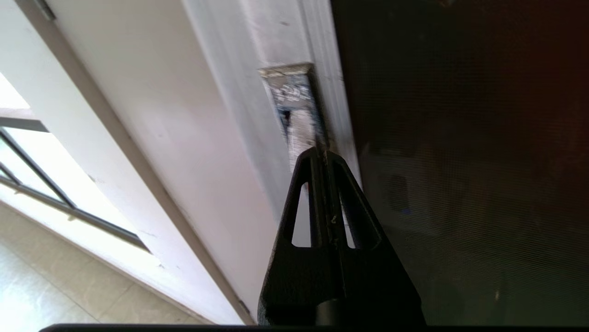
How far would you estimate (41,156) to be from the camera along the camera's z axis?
1723 millimetres

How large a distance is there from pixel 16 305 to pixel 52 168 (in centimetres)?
124.1

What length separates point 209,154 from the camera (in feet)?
2.103

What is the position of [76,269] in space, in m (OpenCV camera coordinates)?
(-1.719, 0.811, 2.308)

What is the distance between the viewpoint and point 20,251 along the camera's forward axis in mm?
2667

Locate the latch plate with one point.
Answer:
(297, 110)

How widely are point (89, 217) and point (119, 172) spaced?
1281mm

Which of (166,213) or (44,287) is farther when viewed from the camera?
(44,287)

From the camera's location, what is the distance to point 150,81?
587mm

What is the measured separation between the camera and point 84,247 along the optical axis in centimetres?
242.2

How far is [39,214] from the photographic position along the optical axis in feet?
8.636

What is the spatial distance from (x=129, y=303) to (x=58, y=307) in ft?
1.858

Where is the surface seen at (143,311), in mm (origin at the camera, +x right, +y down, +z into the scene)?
(-971, 922, 1877)

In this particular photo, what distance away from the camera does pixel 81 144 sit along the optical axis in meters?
0.930

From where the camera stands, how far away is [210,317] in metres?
1.585

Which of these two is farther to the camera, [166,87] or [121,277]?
[121,277]

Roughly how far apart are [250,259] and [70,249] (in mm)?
2468

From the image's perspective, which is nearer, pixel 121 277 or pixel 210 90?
pixel 210 90
